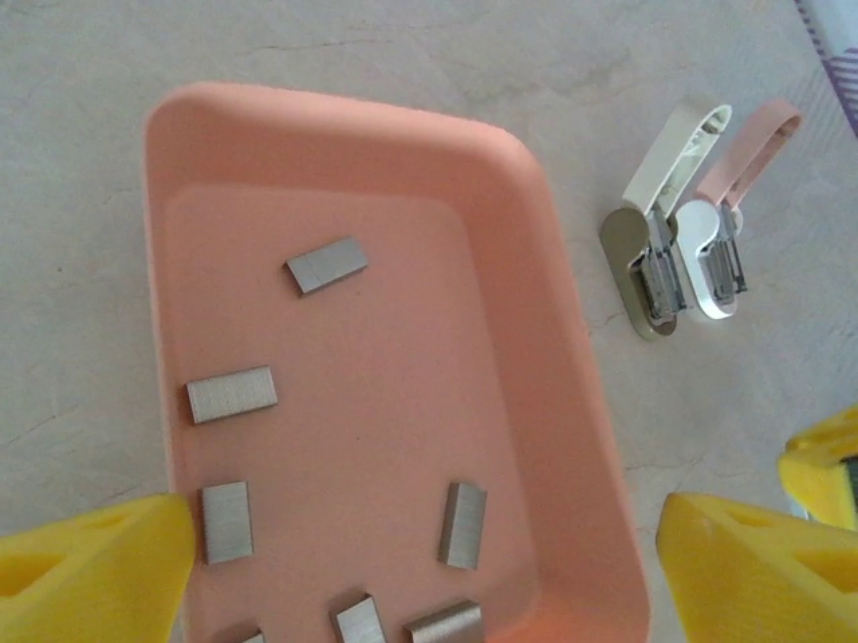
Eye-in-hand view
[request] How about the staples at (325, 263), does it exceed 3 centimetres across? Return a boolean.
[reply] False
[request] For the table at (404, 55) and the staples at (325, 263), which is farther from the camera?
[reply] It would be the table.
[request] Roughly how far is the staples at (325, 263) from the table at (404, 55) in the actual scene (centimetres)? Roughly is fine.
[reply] Around 12 centimetres.
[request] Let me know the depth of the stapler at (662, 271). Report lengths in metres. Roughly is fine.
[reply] Roughly 0.25 metres.
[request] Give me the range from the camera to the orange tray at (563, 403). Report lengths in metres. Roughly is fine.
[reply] 0.18 metres.
